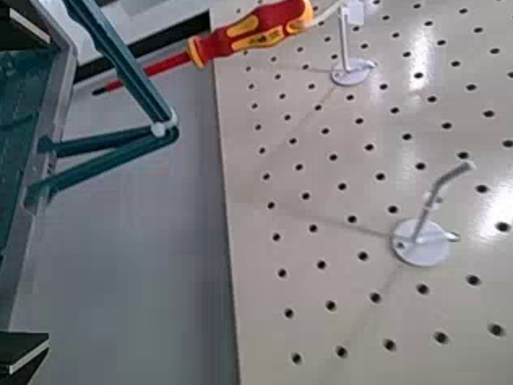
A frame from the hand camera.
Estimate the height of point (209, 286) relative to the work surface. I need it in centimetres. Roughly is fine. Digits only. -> 0
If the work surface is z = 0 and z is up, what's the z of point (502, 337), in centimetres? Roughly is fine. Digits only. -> 3
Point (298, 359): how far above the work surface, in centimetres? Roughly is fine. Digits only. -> 3
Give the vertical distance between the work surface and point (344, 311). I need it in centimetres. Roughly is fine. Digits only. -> 3
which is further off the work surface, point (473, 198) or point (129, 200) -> point (473, 198)
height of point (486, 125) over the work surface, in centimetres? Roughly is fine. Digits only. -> 3
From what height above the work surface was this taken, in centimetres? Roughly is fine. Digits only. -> 28
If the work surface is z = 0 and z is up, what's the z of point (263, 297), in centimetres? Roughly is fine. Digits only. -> 3
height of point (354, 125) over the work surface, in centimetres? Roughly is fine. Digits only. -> 3
